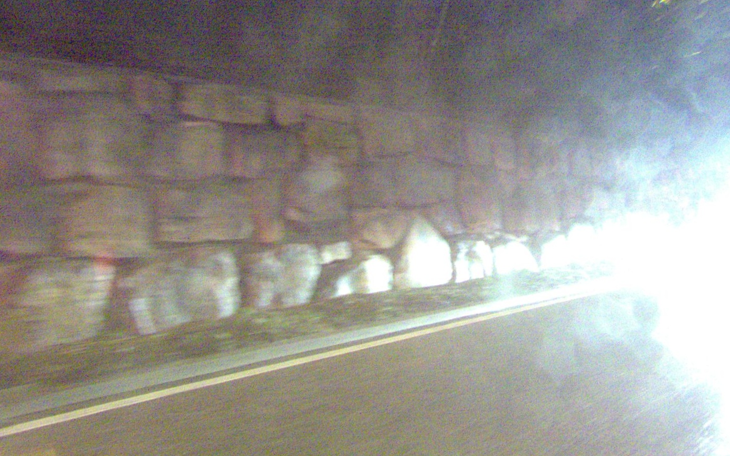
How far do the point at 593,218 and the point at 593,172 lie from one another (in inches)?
37.8

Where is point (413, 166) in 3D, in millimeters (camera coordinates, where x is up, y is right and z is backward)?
(873, 699, -7625)

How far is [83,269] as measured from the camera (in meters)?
4.70

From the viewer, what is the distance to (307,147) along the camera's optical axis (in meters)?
6.49

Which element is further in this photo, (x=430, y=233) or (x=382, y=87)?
(x=382, y=87)

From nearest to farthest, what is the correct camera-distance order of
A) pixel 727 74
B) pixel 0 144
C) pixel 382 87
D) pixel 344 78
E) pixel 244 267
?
pixel 0 144, pixel 244 267, pixel 344 78, pixel 382 87, pixel 727 74

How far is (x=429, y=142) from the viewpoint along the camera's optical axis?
25.9ft

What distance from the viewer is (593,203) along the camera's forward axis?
11.1 meters

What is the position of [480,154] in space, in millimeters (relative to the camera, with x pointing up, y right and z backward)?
(1169, 1915, -8633)

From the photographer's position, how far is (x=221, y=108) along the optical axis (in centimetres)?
572

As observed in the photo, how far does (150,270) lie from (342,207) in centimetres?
247

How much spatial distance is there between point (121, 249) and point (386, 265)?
340 centimetres

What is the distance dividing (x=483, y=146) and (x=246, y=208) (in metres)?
4.50

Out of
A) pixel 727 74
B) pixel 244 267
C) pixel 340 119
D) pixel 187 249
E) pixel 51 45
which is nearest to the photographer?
pixel 187 249

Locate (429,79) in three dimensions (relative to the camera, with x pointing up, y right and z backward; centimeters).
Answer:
(380, 173, -1374)

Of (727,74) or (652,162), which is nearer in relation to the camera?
(652,162)

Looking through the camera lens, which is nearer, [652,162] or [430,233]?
[430,233]

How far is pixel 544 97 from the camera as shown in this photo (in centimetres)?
1664

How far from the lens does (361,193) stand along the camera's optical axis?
6.89 m

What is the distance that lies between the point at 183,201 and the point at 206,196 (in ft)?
0.82

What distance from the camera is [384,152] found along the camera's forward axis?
7361mm

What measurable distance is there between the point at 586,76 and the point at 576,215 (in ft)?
40.5

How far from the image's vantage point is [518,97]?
1651 centimetres
